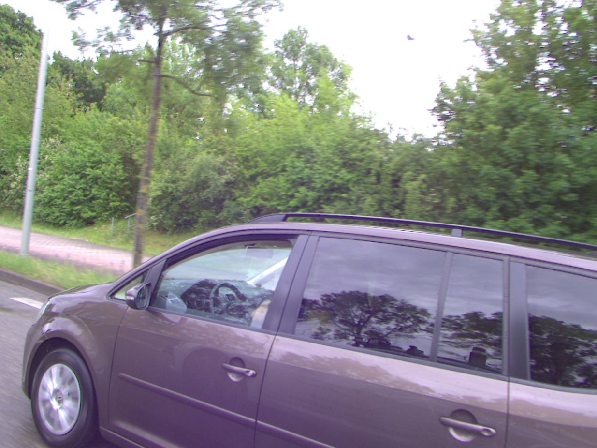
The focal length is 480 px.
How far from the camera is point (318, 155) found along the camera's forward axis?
49.6ft

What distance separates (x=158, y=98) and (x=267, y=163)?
9.27 metres

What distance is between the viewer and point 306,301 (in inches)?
150

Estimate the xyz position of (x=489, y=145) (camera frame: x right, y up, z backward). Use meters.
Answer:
(4.55, 1.79, -11.56)

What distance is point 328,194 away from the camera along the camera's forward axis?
1506 cm

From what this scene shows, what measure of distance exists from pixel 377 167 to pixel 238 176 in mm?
6791

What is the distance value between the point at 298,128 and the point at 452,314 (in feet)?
43.0

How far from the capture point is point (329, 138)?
49.0ft

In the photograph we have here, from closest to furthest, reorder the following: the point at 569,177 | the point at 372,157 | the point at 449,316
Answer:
the point at 449,316 → the point at 569,177 → the point at 372,157

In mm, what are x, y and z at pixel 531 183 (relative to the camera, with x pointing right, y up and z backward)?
(5372, 897, -11235)

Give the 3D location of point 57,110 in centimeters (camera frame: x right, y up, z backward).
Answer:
(-1417, 639, -2767)

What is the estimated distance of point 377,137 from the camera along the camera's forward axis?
14.6 meters

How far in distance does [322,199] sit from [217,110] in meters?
6.57

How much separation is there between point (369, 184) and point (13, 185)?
1882 centimetres

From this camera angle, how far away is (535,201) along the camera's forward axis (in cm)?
1151

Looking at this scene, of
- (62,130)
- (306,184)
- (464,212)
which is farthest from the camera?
(62,130)

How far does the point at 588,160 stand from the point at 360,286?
10889 millimetres

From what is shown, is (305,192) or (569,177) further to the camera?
(305,192)

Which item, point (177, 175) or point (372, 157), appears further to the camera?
point (177, 175)

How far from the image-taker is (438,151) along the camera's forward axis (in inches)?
533

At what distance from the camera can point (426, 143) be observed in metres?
15.4

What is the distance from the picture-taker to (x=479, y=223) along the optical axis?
1231 cm
